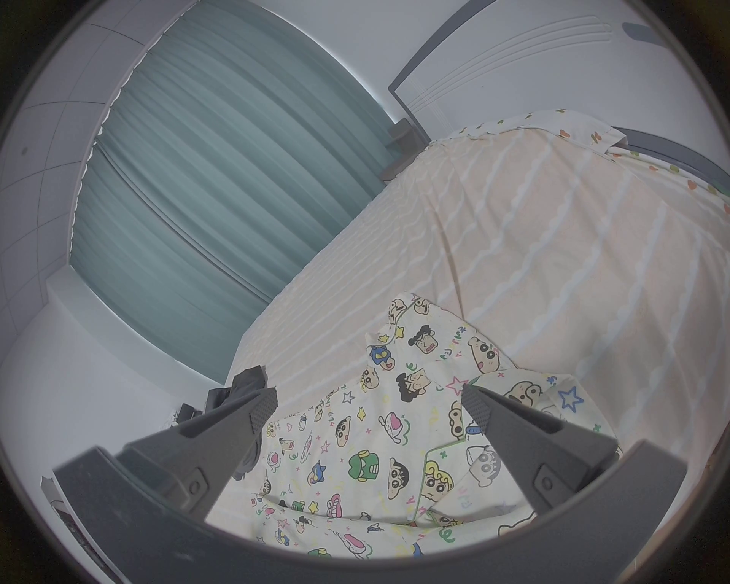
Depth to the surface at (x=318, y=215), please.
1414mm
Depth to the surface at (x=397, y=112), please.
1029mm
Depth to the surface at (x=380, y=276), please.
528mm
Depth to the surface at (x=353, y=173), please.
1330mm
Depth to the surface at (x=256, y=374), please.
652mm
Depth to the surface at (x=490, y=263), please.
295mm
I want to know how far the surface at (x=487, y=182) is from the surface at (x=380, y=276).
338mm
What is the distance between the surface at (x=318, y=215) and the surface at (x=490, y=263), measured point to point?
1360mm
